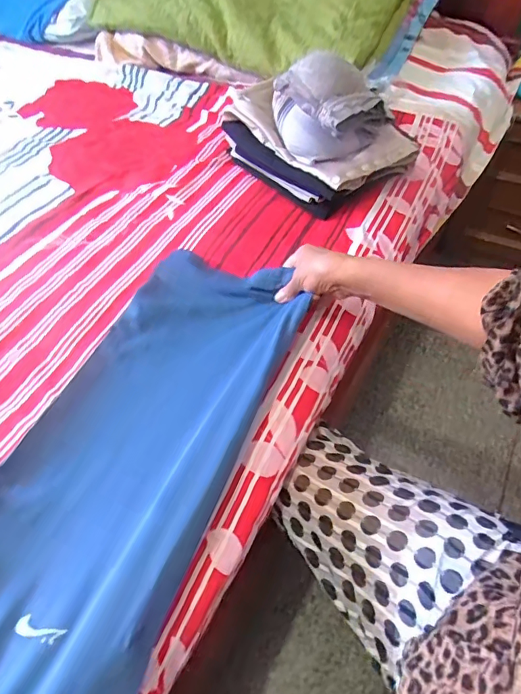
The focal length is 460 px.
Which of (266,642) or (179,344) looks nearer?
(179,344)

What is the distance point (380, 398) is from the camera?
1.099m

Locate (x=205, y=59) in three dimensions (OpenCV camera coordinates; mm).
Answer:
(-131, -683, 1092)

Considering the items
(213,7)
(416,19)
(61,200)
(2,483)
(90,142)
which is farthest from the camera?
(416,19)

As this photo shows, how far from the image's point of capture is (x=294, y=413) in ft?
1.779

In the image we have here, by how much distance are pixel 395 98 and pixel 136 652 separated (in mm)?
1063

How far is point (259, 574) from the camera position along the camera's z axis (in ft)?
2.794

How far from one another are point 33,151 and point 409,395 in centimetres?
95.7

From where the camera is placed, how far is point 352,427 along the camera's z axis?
3.442ft

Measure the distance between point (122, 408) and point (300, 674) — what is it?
56.8 centimetres

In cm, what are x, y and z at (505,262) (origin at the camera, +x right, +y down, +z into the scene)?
(75.7, -26.1, 141.8)

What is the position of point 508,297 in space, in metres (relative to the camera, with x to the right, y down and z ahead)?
(0.228, -0.045, 0.423)

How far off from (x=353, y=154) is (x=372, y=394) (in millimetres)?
573

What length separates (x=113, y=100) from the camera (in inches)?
40.73

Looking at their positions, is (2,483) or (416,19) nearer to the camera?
(2,483)

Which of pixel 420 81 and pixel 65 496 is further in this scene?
pixel 420 81

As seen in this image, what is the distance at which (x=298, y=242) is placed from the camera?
698 mm

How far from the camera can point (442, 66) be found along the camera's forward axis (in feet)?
3.611

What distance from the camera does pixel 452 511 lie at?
1.582 ft

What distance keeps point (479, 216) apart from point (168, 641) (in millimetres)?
1238

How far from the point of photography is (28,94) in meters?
1.071

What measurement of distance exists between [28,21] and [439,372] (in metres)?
1.464

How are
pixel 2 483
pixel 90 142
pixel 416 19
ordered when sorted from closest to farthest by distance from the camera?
pixel 2 483 < pixel 90 142 < pixel 416 19
